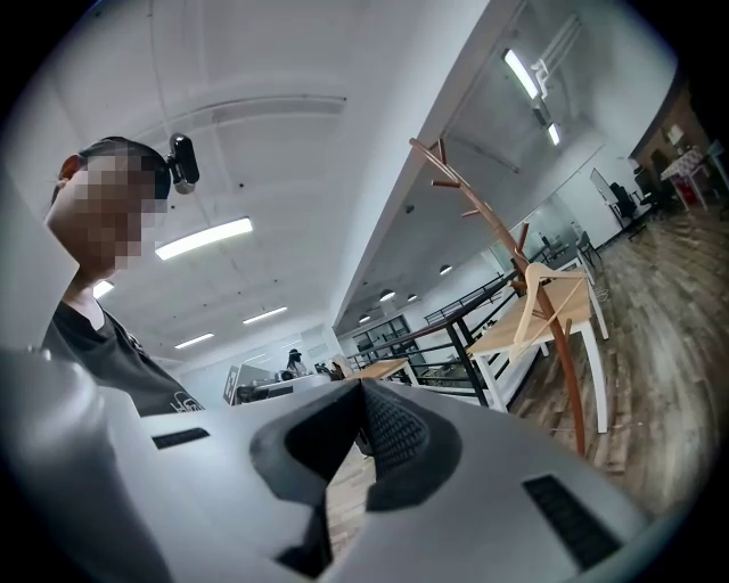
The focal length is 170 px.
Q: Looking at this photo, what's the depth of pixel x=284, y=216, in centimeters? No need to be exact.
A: 274 centimeters, roughly.
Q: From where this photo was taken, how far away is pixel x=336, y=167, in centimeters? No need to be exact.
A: It's about 213 centimeters away.
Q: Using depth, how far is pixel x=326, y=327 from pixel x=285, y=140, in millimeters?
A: roughly 5073 millimeters
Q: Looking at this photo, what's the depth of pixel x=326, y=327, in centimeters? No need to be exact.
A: Depth: 564 centimeters.
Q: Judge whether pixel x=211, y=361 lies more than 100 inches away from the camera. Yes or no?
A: Yes.
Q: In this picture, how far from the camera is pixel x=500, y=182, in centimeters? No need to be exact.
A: About 361 centimeters.
